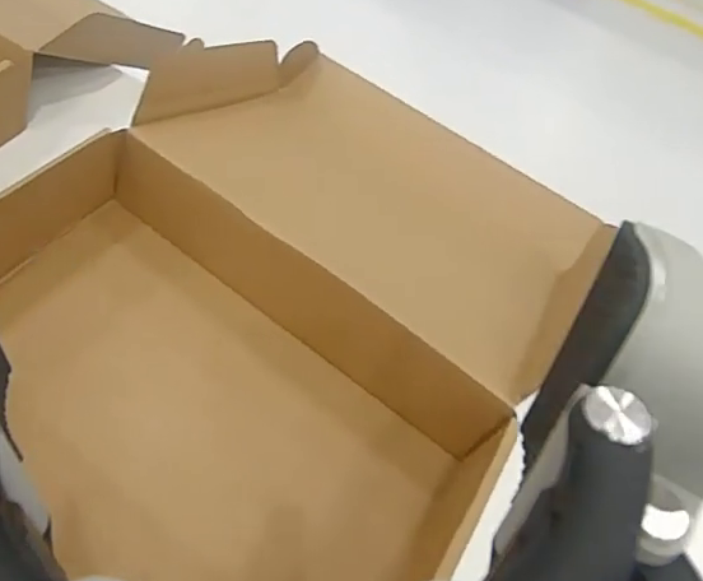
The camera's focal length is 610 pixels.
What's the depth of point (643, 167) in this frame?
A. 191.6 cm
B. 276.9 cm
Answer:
A.
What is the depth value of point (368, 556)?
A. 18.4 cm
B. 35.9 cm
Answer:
B.
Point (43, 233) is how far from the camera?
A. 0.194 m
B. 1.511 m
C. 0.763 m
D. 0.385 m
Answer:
D.
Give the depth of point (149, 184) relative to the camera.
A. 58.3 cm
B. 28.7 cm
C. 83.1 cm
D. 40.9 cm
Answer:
D.
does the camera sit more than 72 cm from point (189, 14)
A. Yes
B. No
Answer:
A.
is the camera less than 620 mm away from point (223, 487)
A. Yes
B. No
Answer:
A.
